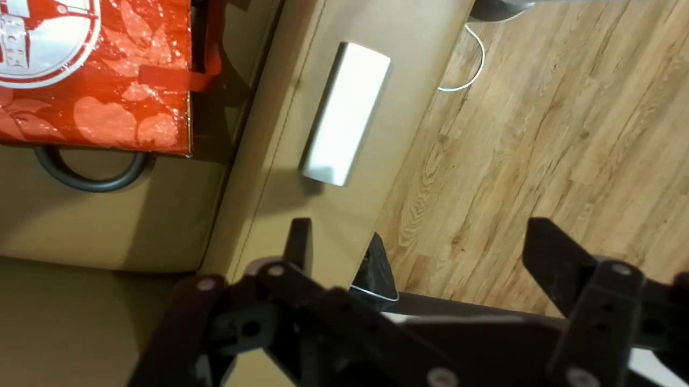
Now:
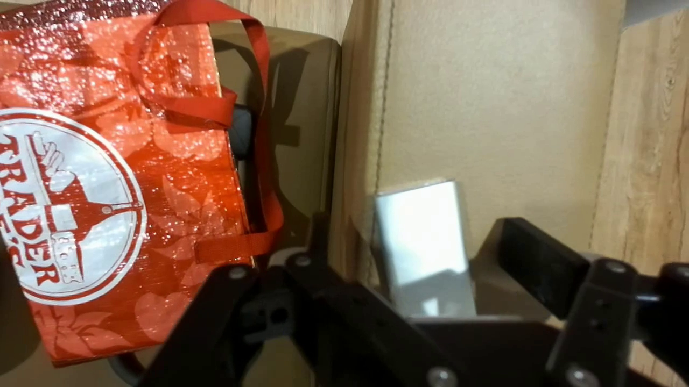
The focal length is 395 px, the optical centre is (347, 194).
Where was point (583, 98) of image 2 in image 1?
[444, 27]
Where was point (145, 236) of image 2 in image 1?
[95, 45]
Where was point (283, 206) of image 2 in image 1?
[222, 60]
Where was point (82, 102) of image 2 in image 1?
out of view
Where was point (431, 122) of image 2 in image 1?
[356, 11]
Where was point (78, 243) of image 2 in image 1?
[28, 31]
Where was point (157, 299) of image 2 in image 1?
[97, 103]
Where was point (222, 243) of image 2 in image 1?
[164, 71]
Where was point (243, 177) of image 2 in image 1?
[193, 22]
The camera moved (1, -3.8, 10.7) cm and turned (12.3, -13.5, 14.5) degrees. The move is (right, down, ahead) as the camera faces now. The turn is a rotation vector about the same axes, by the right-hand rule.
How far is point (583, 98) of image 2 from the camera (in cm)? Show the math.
In image 1: (444, 27)
Lens distortion: small
Without the rotation = (444, 27) rotated by (-12.3, 13.5, -14.5) degrees = (502, 81)
Shift in x = 502 - 583 = -81 px
Pixels from centre = 502 - 347 = 155 px
Depth = (focal length × move right - pixels from centre × move ahead) / shift = (395 × 1 - 155 × 10.7) / (-81) = (395 - 1658.5) / (-81) = -1263.5 / (-81) = 15.6 cm
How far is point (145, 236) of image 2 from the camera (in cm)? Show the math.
In image 1: (95, 45)
Lens distortion: small
Without the rotation = (95, 45) rotated by (-12.3, 13.5, -14.5) degrees = (202, 193)
Shift in x = 202 - 145 = 57 px
Pixels from centre = 202 - 347 = -145 px
Depth = (focal length × move right - pixels from centre × move ahead) / shift = (395 × 1 - (-145) × 10.7) / 57 = (395 - (-1551.5)) / 57 = 1946.5 / 57 = 34.1 cm
